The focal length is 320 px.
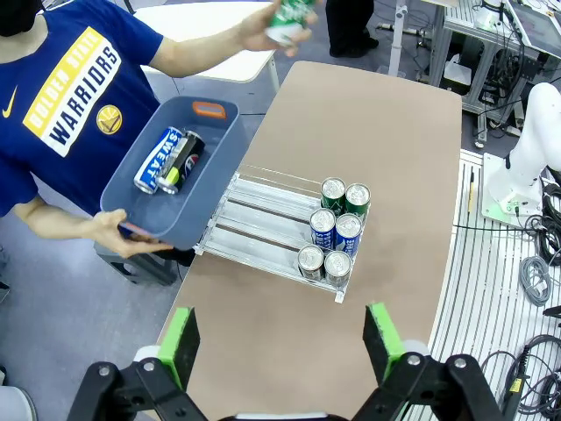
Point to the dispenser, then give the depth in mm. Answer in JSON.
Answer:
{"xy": [254, 218], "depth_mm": 791}

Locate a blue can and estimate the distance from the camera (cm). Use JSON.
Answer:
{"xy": [157, 159], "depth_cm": 62.8}

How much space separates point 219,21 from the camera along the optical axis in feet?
4.18

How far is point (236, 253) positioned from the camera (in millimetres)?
759

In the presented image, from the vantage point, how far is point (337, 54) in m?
2.27

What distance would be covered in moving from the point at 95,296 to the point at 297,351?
1.64 metres

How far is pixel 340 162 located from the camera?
2.738 feet

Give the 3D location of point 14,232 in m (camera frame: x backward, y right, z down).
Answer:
(-2.063, -2.355, 0.174)

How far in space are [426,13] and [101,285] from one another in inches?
146.17

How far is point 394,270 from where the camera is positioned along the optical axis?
692 millimetres

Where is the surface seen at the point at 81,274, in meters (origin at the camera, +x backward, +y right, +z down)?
(-1.797, -1.339, 0.408)

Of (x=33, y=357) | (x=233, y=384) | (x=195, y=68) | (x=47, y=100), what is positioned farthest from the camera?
(x=33, y=357)

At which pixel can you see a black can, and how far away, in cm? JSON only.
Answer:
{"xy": [181, 162], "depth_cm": 62.5}

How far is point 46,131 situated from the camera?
19.08 inches

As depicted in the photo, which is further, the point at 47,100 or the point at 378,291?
the point at 378,291

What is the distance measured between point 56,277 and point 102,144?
1.81m

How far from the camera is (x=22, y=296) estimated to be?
176.9 centimetres

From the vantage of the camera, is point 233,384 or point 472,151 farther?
point 472,151

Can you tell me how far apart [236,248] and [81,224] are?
36.8 centimetres

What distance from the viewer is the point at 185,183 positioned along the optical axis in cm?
65.7
